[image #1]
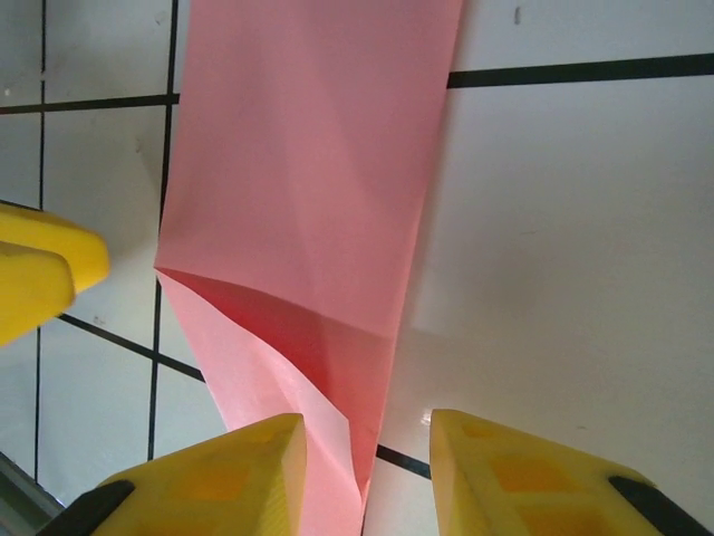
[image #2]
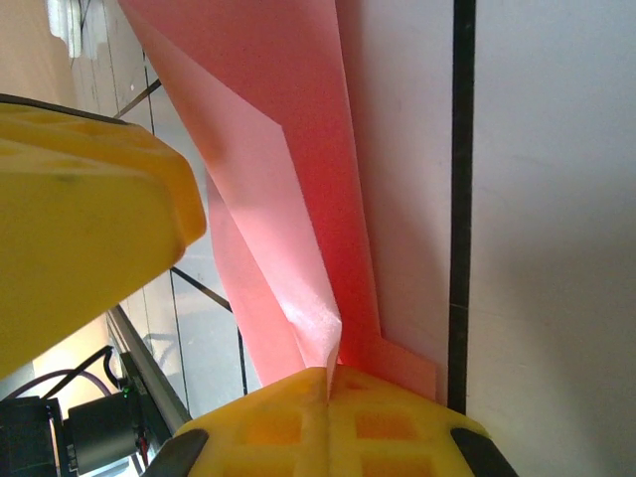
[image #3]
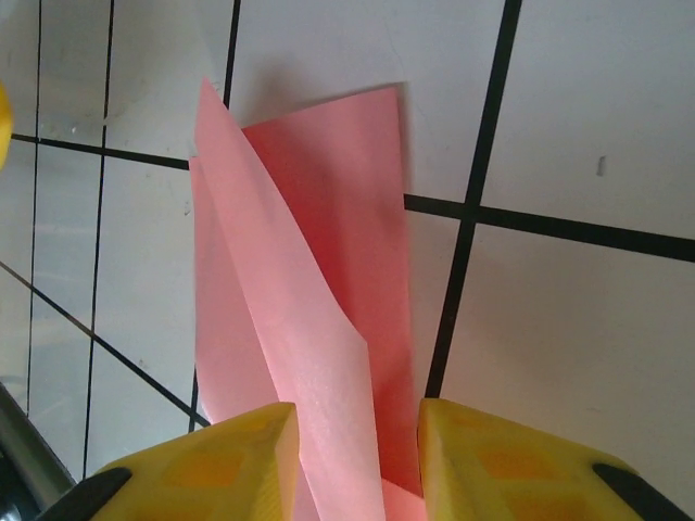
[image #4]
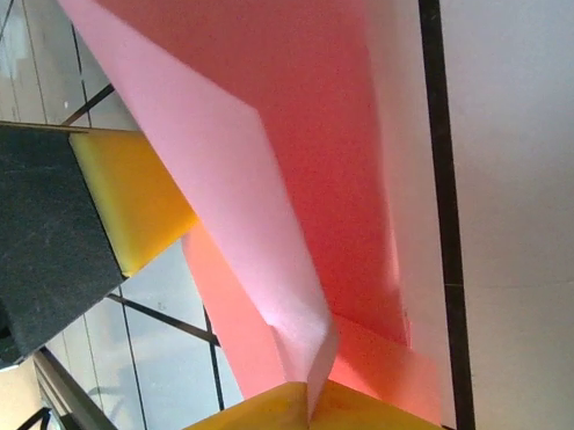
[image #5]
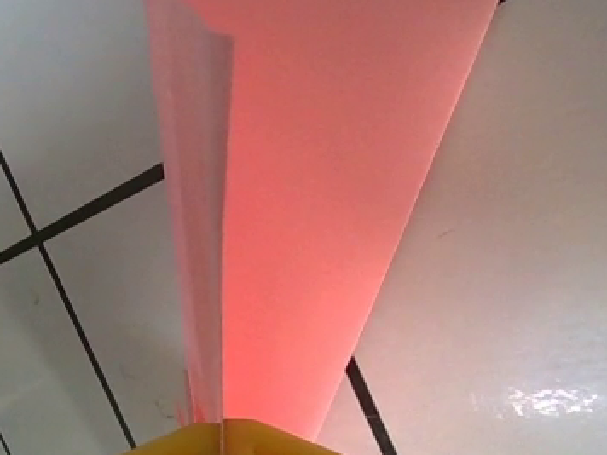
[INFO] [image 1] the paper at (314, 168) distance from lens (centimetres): 13
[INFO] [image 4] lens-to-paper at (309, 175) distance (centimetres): 10
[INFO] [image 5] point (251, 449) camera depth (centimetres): 8
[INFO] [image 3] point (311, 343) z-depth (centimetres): 12
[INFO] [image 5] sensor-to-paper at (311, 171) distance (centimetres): 13
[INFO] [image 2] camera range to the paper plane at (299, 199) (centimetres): 9
